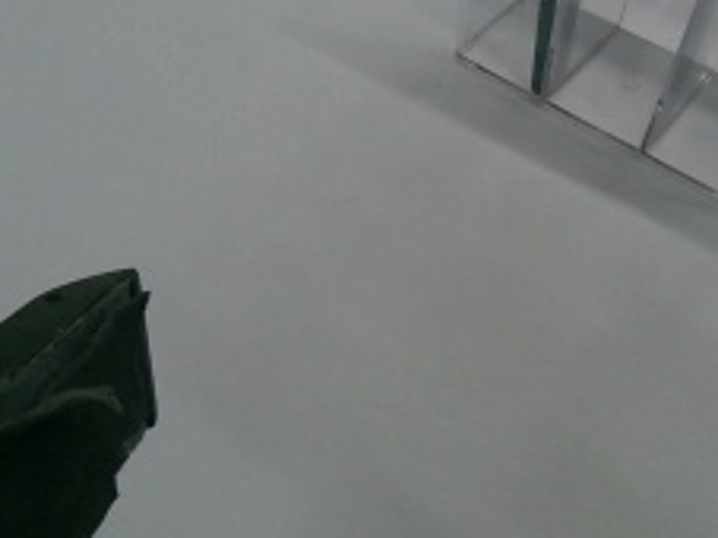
1. distance camera the surface at (403, 501)
In inches, please. Roughly is fine.
around 7 in
2. depth of the surface at (349, 295)
In inches, please. Roughly is fine.
around 8 in
3. Looking at this photo, is the surface at (593, 39) farther from the camera than the surface at (298, 403)?
yes
